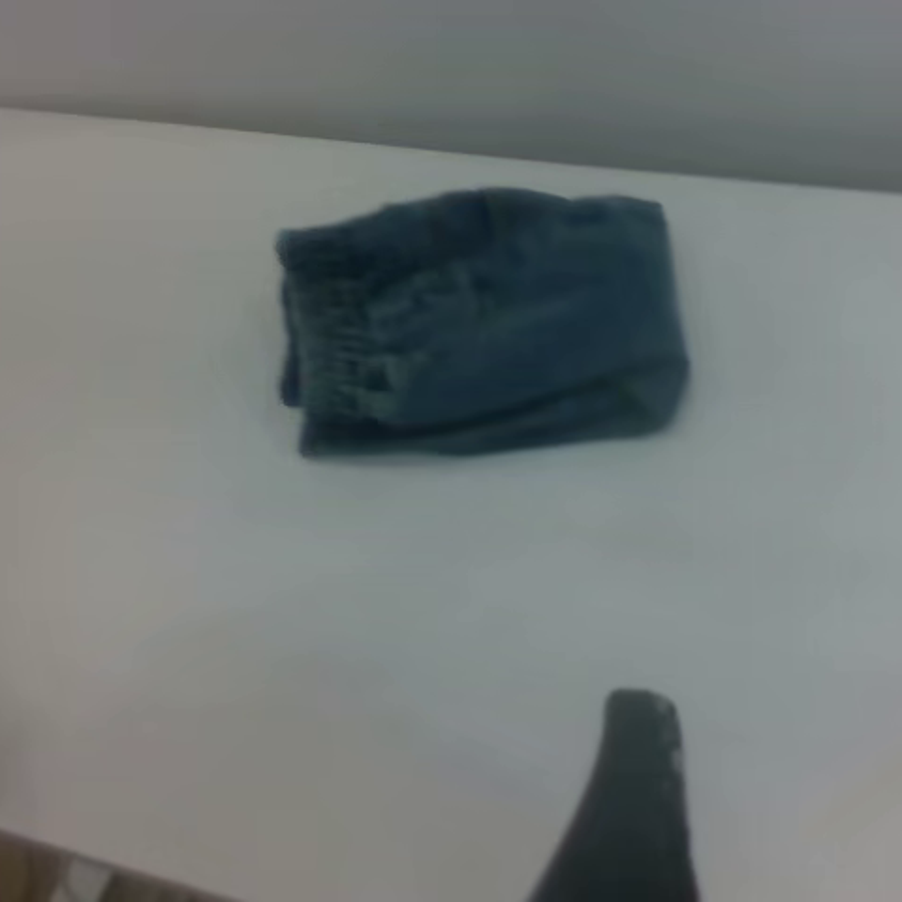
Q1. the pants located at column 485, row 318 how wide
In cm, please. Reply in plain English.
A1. Maybe 25.9 centimeters.

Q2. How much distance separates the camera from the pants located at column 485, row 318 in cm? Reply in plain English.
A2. Around 72.7 centimeters.

